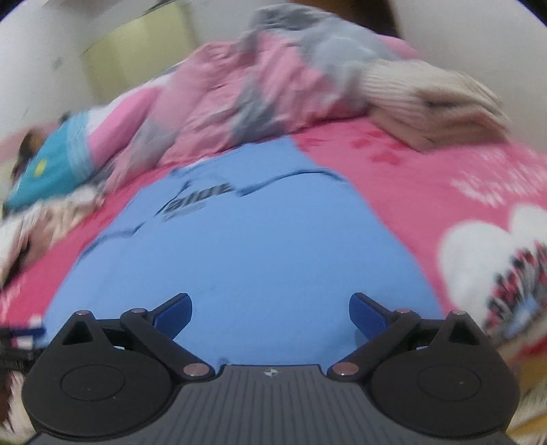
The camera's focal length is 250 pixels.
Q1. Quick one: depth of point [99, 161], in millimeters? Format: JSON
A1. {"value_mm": 699}

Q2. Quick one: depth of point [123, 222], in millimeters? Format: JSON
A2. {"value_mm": 447}

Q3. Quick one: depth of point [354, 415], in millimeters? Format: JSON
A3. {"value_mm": 42}

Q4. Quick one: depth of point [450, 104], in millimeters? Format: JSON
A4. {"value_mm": 308}

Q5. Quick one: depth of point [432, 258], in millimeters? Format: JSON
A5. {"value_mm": 188}

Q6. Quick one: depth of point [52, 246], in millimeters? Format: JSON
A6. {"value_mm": 510}

